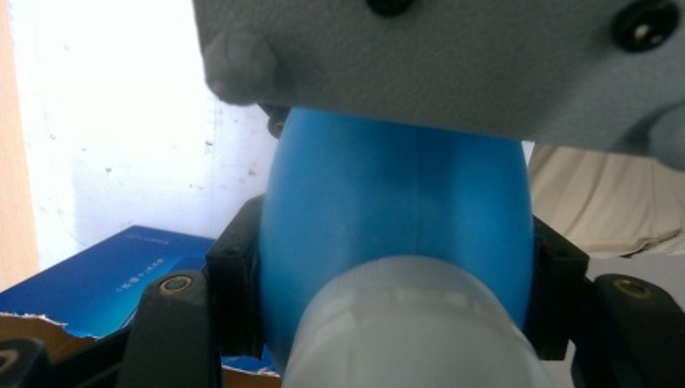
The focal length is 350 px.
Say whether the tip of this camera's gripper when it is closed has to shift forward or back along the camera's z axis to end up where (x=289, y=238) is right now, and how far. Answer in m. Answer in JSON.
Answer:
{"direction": "back", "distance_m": 0.038}

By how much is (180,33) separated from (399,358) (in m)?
0.35

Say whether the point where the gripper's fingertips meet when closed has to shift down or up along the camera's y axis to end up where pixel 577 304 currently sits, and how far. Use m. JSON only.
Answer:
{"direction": "down", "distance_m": 0.017}

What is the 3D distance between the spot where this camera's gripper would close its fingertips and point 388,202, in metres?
0.04

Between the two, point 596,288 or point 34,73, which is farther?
point 34,73

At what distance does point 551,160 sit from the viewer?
47.0 cm

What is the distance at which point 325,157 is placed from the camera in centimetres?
7.3

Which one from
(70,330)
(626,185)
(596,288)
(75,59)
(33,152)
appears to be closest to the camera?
(596,288)

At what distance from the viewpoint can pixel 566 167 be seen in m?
0.47

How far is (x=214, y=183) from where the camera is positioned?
356mm

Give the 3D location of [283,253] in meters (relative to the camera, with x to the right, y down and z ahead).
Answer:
(-0.012, 0.013, 0.075)

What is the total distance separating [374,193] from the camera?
70 millimetres

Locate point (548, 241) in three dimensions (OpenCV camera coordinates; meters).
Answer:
(0.048, 0.011, 0.081)

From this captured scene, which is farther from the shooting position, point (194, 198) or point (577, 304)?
point (194, 198)

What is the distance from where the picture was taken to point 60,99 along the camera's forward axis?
13.63 inches

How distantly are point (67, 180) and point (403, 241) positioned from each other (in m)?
0.43

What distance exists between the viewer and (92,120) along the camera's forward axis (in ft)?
1.15

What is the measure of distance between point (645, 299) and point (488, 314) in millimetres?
36

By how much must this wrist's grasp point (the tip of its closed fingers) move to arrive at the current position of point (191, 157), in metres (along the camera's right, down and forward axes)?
(-0.161, -0.043, 0.238)

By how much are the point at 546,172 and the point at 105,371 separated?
52.5 cm

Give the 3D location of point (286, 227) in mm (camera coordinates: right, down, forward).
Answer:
(-12, 7, 76)

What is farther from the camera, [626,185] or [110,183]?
[626,185]

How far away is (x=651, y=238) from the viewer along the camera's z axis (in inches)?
18.19

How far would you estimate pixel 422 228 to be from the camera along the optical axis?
2.72 inches

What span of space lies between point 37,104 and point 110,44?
106mm

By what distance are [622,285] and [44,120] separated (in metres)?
0.47

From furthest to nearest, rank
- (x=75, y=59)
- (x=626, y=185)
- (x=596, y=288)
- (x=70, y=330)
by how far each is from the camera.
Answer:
(x=626, y=185) > (x=75, y=59) > (x=70, y=330) > (x=596, y=288)
